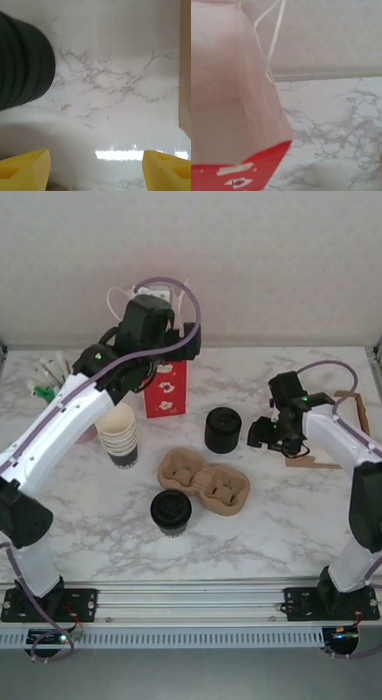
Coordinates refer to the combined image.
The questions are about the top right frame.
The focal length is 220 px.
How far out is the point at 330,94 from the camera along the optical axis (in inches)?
22.34

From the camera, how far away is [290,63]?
21.53 inches

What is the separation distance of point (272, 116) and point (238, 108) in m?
0.25

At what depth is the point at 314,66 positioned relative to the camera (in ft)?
1.89

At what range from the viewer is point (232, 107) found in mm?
495

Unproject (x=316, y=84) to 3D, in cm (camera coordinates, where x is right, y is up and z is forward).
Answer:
(7.8, 2.8, 57.7)

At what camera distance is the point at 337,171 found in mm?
460

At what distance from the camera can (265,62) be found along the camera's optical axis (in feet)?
0.81

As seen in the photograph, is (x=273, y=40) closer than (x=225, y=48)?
No

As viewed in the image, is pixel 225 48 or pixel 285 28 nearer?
pixel 225 48

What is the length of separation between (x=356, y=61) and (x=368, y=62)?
38mm

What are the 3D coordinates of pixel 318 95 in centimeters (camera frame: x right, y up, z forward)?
(8.1, 0.0, 56.0)

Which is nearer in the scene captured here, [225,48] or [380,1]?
[225,48]

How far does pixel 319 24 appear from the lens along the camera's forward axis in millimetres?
454

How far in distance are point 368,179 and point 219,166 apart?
1.226 feet

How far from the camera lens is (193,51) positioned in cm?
33.9

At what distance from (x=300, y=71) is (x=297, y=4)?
212mm
